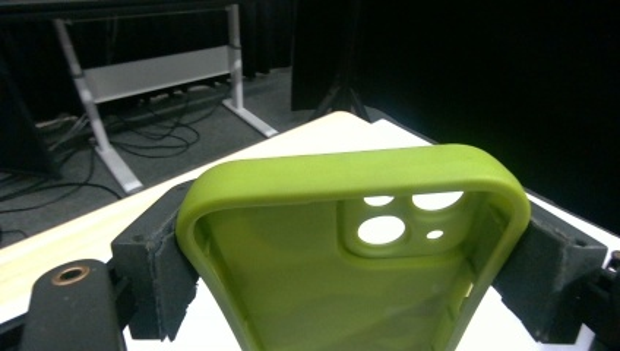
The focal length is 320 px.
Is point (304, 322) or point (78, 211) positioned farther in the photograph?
point (78, 211)

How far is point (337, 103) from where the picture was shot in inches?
68.45

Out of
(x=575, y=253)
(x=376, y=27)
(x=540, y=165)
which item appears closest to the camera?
(x=575, y=253)

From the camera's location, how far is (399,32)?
112.9cm

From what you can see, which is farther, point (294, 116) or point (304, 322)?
point (294, 116)

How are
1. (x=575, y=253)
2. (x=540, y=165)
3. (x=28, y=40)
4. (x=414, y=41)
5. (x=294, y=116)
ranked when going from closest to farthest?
1. (x=575, y=253)
2. (x=540, y=165)
3. (x=414, y=41)
4. (x=28, y=40)
5. (x=294, y=116)

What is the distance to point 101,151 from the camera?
1.516 metres

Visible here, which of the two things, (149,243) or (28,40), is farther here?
(28,40)

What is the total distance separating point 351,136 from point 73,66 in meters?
1.319

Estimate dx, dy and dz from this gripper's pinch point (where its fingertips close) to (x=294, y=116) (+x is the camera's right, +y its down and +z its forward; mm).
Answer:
(-107, -382, 1890)

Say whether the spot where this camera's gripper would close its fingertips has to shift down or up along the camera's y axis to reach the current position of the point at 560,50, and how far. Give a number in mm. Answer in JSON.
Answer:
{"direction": "up", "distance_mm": 285}

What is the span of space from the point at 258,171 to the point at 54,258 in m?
0.397

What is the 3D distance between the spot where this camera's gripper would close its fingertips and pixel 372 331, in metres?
0.050

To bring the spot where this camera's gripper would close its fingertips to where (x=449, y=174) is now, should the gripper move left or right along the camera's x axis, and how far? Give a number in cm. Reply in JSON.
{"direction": "right", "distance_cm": 1.9}

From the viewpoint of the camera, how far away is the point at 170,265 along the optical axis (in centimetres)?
7.0

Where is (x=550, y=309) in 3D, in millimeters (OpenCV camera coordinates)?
(52, 29, 68)

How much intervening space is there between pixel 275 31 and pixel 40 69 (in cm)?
146.5

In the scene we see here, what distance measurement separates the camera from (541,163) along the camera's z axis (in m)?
0.793

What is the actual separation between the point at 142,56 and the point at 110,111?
1.271ft

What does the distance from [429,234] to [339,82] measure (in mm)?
1682

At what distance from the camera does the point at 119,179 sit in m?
1.385

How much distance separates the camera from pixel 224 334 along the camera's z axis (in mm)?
281

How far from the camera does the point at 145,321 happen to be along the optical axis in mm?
69

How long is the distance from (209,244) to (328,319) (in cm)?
5.2

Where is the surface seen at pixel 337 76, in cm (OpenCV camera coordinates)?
(14.4, -52.9, 169.7)

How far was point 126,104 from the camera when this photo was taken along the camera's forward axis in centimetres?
186.9

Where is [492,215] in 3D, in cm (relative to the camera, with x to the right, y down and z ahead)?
(4.4, 1.0, 7.6)
